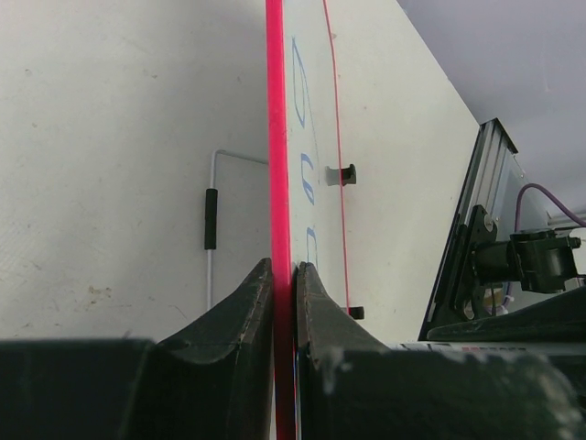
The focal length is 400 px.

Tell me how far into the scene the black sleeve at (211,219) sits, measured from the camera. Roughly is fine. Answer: 347 mm.
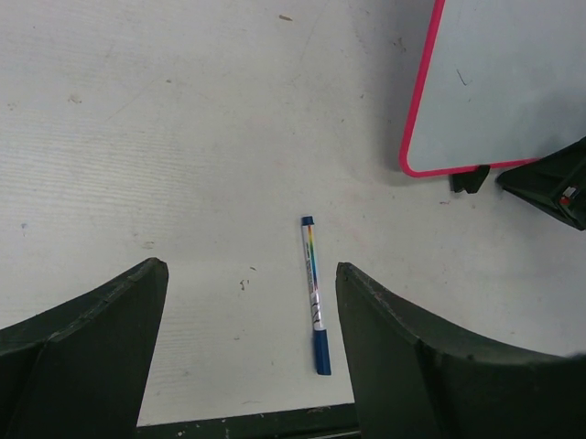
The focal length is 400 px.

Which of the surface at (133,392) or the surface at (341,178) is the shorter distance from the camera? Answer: The surface at (133,392).
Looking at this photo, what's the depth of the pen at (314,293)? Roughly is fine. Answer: 352 mm.
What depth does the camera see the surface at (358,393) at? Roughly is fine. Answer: 114 mm.
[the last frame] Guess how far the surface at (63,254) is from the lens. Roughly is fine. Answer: 272 mm.
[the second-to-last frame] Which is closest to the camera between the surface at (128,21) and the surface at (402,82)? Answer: The surface at (128,21).
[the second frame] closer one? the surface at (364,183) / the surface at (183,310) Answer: The surface at (183,310).
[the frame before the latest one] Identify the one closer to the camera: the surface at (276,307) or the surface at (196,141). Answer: The surface at (276,307).
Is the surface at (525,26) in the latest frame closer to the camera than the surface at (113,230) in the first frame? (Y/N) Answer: N.
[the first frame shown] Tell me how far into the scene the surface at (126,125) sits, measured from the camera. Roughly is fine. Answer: 318 mm.
